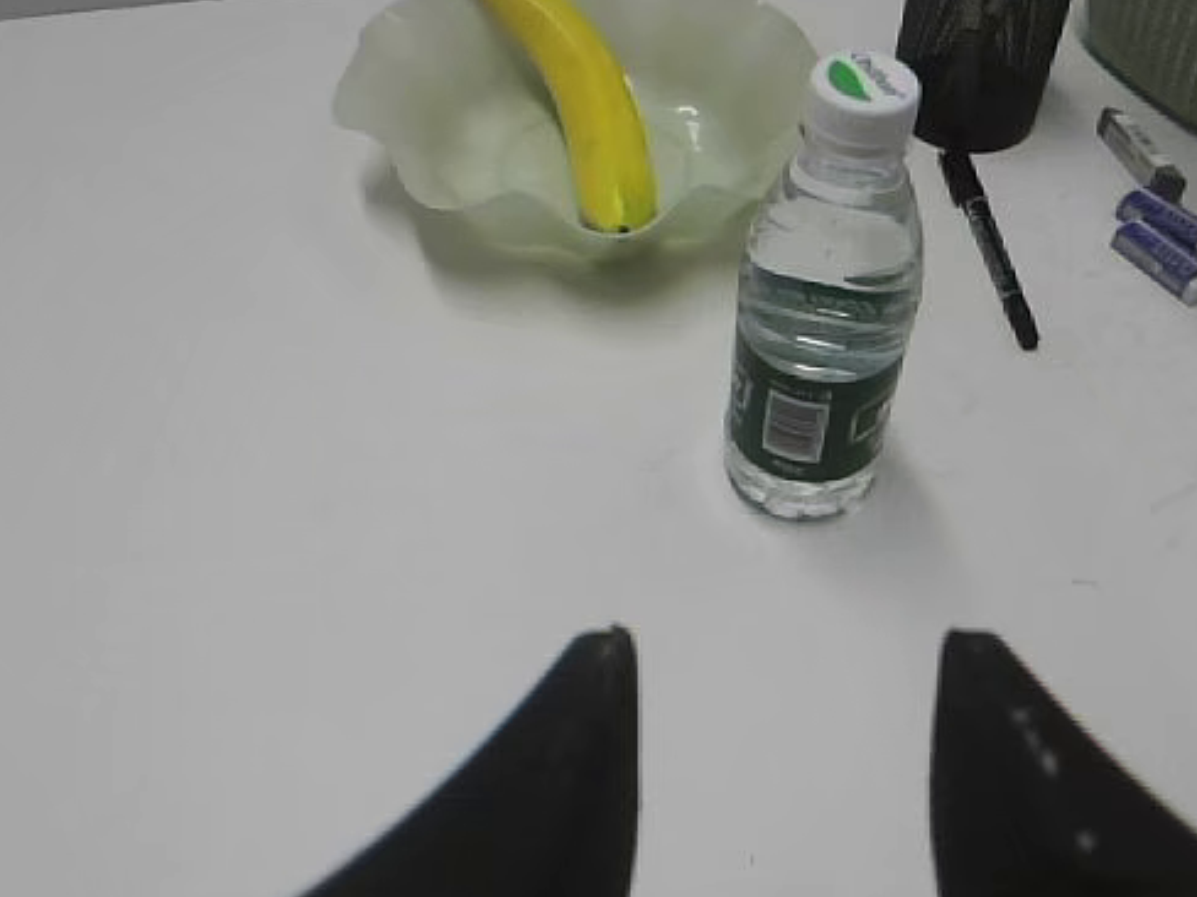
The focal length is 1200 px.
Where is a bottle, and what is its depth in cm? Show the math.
Pixel: (832, 268)
Edges: (744, 264), (916, 306)
Apparent size = sqrt((916 - 744)^2 + (306 - 264)^2) = 177 px
True size ≈ 5.6 cm
Depth = focal length * true size / apparent size = 1200 * 5.6 / 177 = 38.0 cm
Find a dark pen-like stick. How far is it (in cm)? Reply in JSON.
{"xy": [962, 180], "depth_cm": 58.1}
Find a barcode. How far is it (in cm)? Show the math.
Pixel: (793, 425)
Edges: (767, 420), (824, 434)
Apparent size = sqrt((824 - 767)^2 + (434 - 420)^2) = 59 px
True size ≈ 2.0 cm
Depth = focal length * true size / apparent size = 1200 * 2.0 / 59 = 40.7 cm
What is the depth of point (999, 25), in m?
0.56
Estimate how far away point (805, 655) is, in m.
0.40
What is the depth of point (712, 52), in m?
0.60
